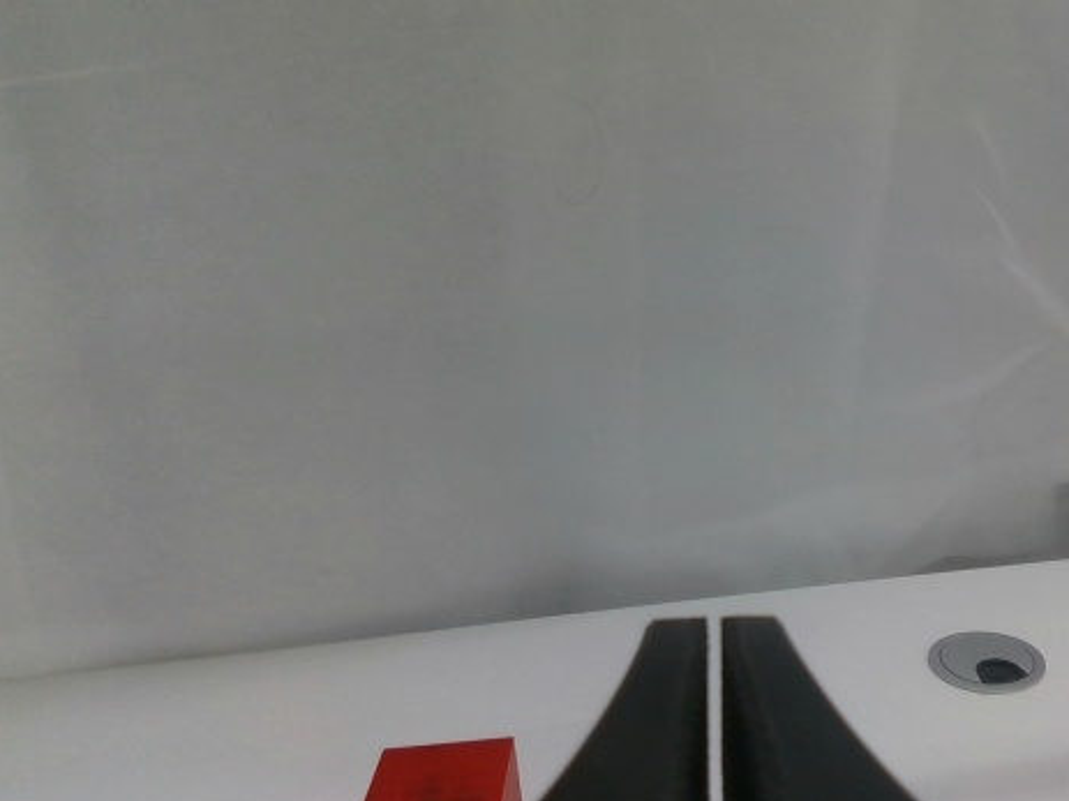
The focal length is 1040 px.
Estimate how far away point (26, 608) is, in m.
0.577
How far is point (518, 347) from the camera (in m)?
0.578
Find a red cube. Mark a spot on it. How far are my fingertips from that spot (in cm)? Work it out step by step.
Where the fingertips would meet: pixel (739, 691), depth ≈ 11.9 cm
Red cube: pixel (439, 785), depth ≈ 38.2 cm
Ahead = object depth − fingertip depth = 38.2 − 11.9 = 26.3 cm
Right of the fingertips ≈ -9.5 cm
Down from the fingertips ≈ 10.4 cm
Straight-line distance = √(ahead² + right² + down²) = √(26.3² + (-9.5)² + 10.4²) = 29.8 cm
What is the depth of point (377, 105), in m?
0.521
